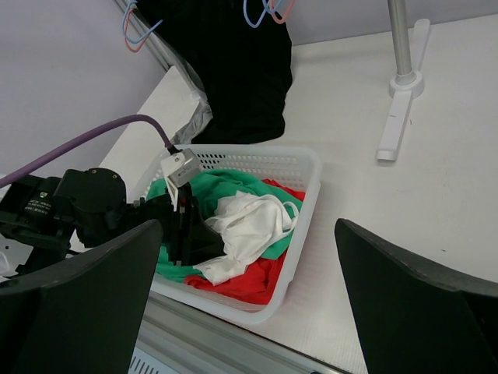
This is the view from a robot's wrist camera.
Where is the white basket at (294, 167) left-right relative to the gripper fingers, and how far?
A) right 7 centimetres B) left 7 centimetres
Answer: A
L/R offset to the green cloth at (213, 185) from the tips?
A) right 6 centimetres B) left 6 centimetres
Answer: B
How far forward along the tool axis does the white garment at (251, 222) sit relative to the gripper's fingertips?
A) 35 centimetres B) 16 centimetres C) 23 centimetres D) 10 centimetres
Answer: B
